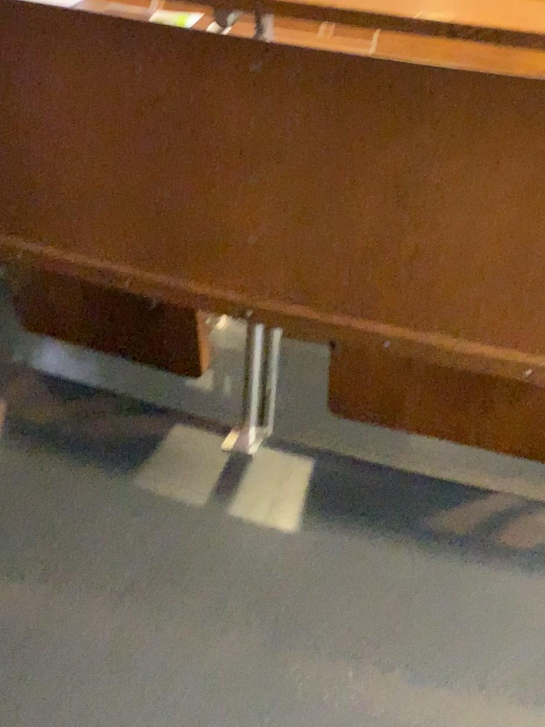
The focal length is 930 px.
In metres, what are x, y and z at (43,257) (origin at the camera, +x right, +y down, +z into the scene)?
(-0.38, -0.17, 1.52)

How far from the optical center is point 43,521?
56.2 inches

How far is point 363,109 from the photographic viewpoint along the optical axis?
3.94ft

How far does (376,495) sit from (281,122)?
0.65 metres

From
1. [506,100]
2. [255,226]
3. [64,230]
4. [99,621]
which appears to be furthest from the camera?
[64,230]

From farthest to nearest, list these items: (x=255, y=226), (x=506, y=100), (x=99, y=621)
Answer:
(x=255, y=226), (x=99, y=621), (x=506, y=100)

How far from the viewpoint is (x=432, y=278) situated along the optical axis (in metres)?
1.32

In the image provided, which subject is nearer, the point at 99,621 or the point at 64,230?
the point at 99,621

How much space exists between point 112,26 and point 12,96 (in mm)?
236

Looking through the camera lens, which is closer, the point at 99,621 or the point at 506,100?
the point at 506,100

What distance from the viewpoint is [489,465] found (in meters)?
1.87

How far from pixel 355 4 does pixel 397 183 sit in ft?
0.94

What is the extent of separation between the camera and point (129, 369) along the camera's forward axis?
6.86 ft

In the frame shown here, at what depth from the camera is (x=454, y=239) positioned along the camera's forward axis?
1.27 meters

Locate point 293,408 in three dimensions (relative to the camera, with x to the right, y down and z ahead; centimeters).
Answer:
(5, 11, 224)

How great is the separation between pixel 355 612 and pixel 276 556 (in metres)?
0.15

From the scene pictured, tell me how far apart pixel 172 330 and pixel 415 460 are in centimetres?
54

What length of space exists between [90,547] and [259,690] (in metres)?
0.36

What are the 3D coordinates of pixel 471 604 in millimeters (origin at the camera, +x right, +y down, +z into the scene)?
(284, 341, 1341)

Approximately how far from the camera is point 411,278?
133cm

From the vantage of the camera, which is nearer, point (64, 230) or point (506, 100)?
point (506, 100)

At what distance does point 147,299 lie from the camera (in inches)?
61.0

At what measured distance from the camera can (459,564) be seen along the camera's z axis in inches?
55.6
